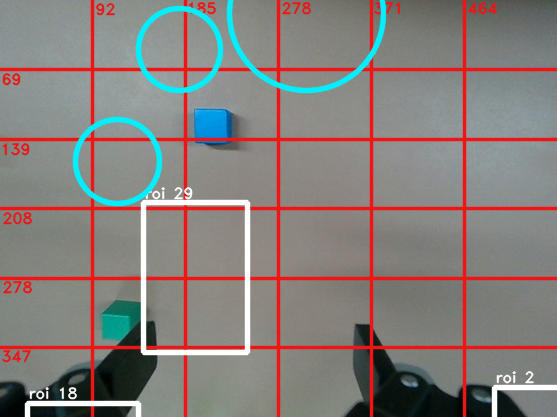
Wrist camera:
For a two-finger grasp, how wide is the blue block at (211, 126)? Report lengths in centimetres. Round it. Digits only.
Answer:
6
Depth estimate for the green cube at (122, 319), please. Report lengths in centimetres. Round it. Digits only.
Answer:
56
